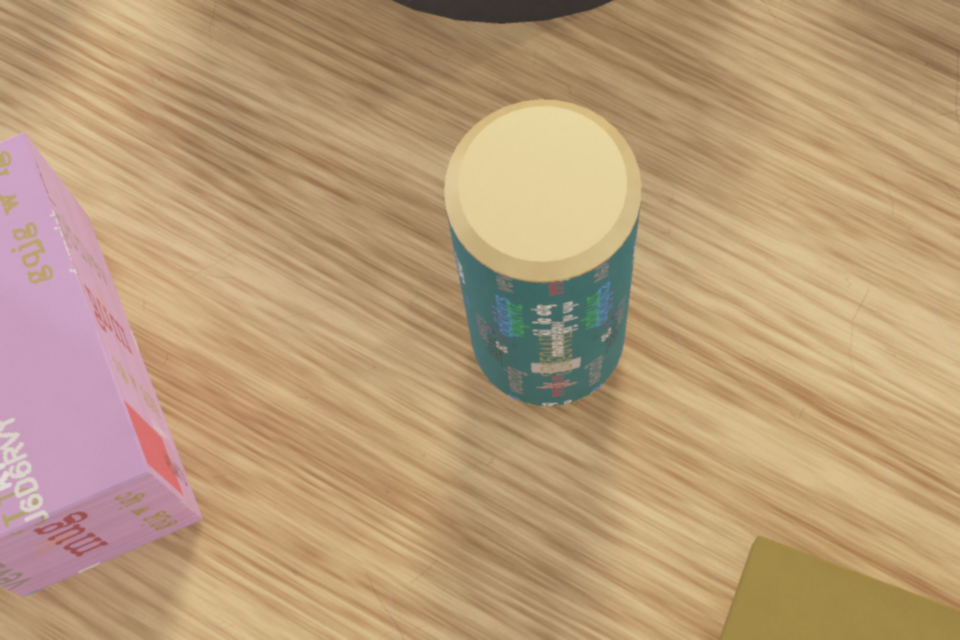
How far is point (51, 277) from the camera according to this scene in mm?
480

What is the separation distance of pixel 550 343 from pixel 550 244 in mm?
59

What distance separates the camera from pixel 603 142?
41.7 cm

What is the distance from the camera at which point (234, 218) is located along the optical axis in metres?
0.561

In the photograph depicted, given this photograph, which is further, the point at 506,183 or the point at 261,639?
the point at 261,639

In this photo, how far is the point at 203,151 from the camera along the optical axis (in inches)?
22.46

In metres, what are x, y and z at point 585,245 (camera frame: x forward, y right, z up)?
(0.408, 0.028, 0.020)

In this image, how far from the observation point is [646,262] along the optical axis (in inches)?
21.56

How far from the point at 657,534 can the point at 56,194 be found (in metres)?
0.228

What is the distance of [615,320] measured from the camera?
473 millimetres

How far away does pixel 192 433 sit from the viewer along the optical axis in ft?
1.761

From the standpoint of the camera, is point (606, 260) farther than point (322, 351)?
No

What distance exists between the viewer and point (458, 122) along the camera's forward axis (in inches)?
22.39

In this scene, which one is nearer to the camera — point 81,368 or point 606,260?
point 606,260

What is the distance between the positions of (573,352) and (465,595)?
9.7 cm

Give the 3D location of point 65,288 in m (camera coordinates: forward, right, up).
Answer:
(0.479, -0.128, 0.010)

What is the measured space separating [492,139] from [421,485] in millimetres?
152
